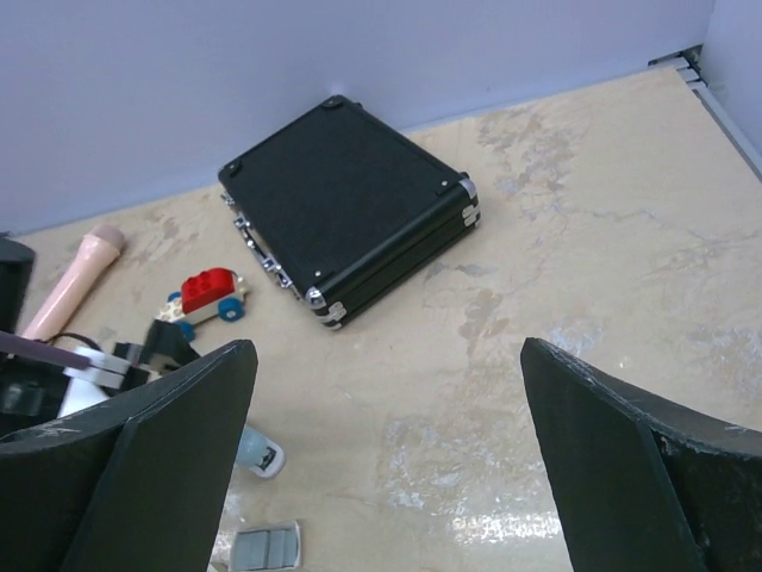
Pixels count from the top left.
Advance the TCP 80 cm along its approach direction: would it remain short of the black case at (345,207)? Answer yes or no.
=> no
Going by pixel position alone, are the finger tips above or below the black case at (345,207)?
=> The finger tips appear below the black case at (345,207) in the photo.
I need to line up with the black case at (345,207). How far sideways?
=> Should be 4.7 cm to the left.
